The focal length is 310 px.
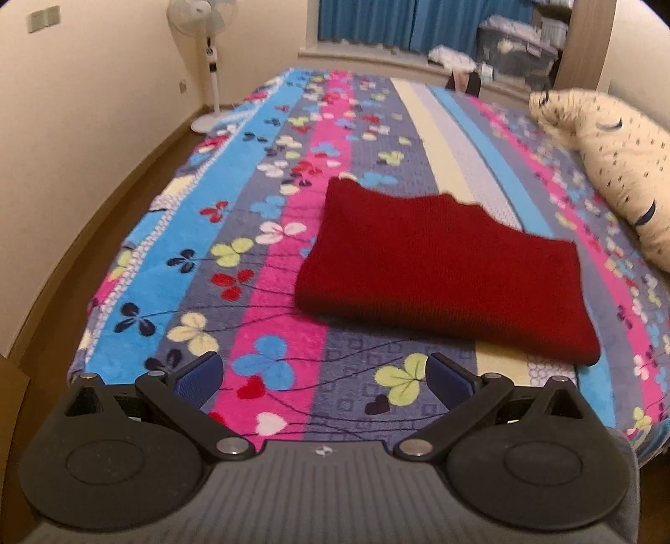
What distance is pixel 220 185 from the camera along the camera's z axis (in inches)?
23.41

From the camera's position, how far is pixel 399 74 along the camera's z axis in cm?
174.2

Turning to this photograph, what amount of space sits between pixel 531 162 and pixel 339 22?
6.851ft

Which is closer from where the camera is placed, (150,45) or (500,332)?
(500,332)

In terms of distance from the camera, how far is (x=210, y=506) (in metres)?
0.04

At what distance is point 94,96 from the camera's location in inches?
36.30

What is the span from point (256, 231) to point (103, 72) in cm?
132.5

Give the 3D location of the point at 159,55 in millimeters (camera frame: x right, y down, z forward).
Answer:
(-966, -1305, 1259)

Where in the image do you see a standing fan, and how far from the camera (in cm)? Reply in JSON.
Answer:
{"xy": [213, 68], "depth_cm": 157.2}

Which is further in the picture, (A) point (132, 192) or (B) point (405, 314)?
(A) point (132, 192)

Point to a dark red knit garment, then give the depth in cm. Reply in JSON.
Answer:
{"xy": [440, 272], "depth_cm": 44.0}

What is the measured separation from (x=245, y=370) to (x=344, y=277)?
0.582 ft

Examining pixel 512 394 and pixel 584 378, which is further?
pixel 584 378

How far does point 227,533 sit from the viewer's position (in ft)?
0.12

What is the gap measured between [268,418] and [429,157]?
2.426ft

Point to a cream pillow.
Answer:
(619,176)

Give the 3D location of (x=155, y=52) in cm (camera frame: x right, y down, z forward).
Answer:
(-97.2, -129.5, 121.6)

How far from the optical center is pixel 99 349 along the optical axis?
1.127 feet

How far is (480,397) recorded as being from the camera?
8.0 centimetres

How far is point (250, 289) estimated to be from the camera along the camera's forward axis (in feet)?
1.41
